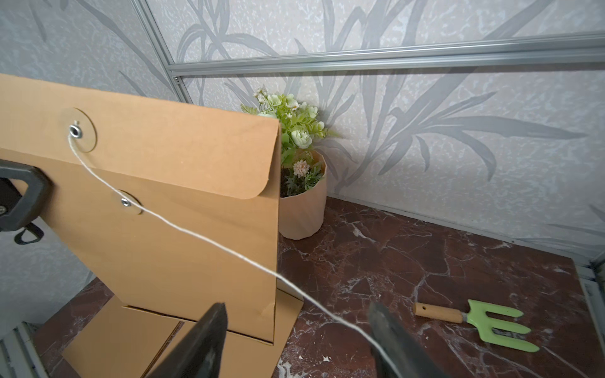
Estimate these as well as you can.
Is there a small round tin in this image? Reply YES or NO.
NO
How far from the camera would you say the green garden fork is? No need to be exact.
40 cm
